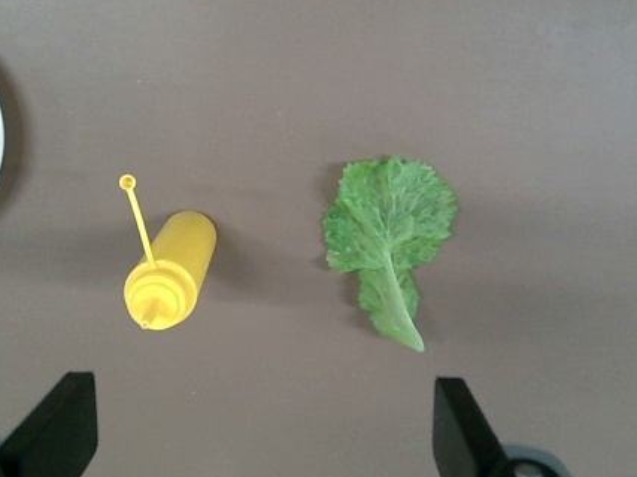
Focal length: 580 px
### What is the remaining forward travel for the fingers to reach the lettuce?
33.6 centimeters.

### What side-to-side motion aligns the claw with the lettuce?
8.1 centimeters to the right.

